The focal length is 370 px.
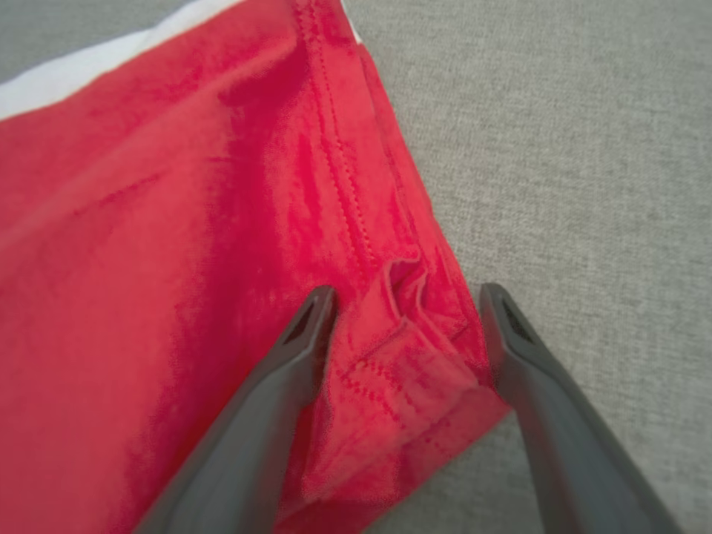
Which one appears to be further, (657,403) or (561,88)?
(561,88)

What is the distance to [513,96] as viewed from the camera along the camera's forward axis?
0.366 ft

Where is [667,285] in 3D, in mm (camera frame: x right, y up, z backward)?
(79, -5, -84)

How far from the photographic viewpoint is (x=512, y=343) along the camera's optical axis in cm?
7.5

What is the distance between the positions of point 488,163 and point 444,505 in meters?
0.090

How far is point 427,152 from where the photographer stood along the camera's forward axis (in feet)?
0.361

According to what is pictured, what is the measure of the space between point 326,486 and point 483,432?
0.123 ft

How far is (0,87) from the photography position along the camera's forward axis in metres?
0.163

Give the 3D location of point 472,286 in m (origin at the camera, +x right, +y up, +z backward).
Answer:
(0.031, -0.005, -0.094)

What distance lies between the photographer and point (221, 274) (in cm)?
9.8

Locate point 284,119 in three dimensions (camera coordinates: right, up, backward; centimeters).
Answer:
(-2.2, 4.7, -11.8)

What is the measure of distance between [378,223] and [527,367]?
0.177ft

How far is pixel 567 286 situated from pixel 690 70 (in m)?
0.089

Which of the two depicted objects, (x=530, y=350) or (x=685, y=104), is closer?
(x=530, y=350)

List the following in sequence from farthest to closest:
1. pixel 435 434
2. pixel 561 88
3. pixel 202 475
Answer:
pixel 561 88
pixel 435 434
pixel 202 475

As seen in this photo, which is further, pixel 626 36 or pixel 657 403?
pixel 626 36

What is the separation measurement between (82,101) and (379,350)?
129mm

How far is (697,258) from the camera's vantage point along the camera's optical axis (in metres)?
0.085

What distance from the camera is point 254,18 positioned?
12.0cm

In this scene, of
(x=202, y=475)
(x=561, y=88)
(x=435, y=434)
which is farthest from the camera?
(x=561, y=88)

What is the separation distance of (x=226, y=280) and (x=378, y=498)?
2.51 inches

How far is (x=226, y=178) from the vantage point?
4.18 inches

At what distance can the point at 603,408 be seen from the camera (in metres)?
0.078
